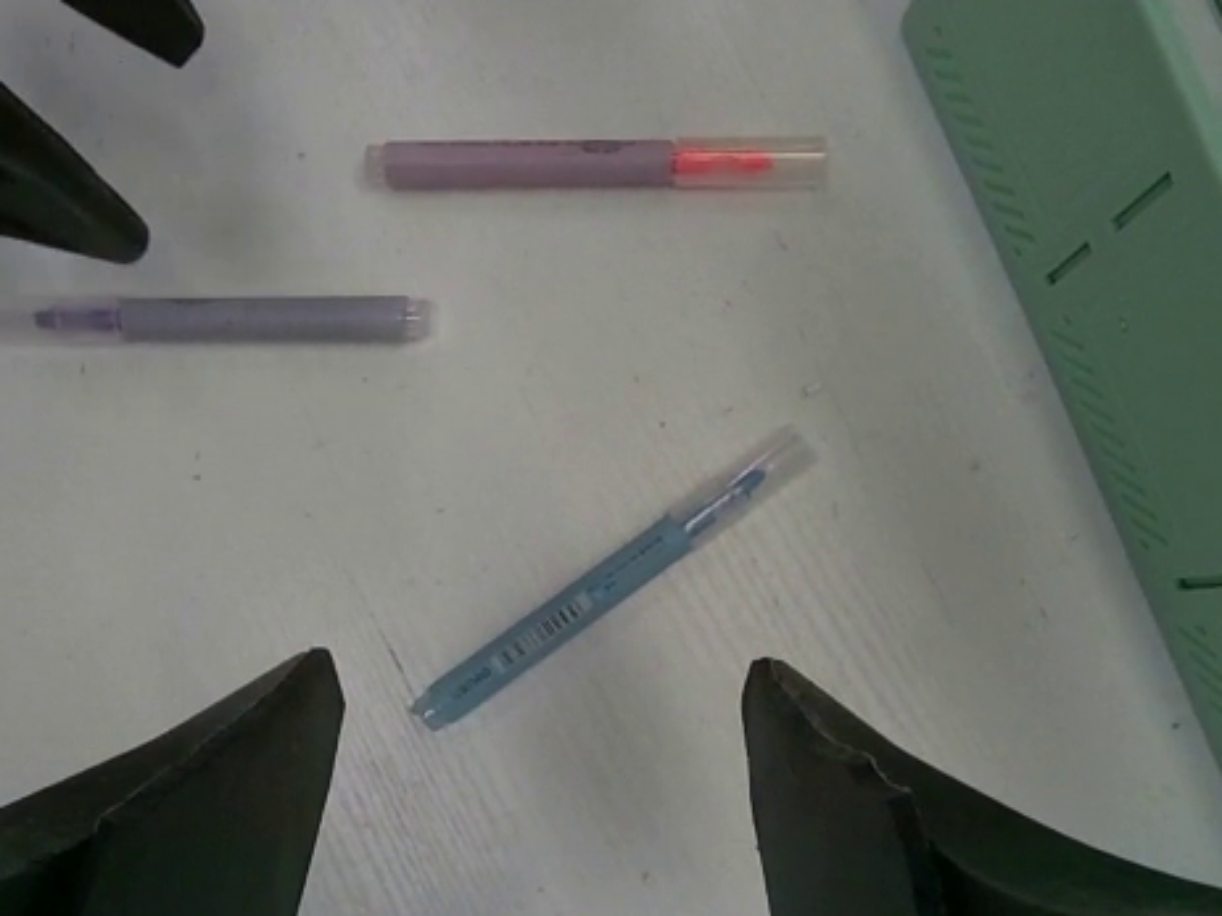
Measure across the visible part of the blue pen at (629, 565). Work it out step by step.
Real size: about 12.2 cm
Opposite edges: (418, 717), (804, 440)
Size in pixels = sqrt((804 - 418)^2 + (717 - 440)^2) = 475 px
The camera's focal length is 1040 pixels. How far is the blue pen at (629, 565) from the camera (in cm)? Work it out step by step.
Distance from the camera = focal length * real size / size in pixels = 1040 * 12.2 / 475 = 26.7 cm
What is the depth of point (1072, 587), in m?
0.26
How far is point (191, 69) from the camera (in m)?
0.28
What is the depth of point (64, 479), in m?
0.28
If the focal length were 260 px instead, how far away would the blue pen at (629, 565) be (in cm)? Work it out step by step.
Distance from the camera = focal length * real size / size in pixels = 260 * 12.2 / 475 = 6.7 cm
